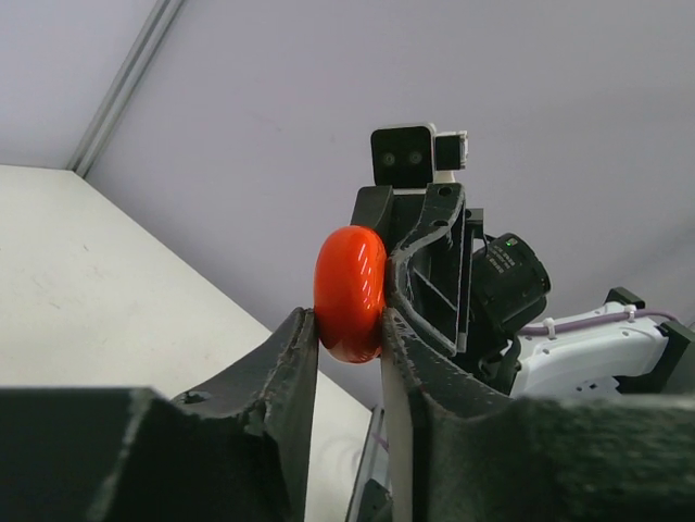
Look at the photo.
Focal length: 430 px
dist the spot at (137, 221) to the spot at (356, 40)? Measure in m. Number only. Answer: 0.519
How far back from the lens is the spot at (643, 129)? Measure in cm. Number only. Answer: 63.3
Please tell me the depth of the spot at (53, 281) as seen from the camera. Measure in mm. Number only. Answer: 512
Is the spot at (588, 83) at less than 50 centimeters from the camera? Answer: nope
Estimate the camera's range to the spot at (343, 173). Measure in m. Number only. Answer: 0.732
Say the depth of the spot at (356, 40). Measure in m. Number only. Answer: 0.696
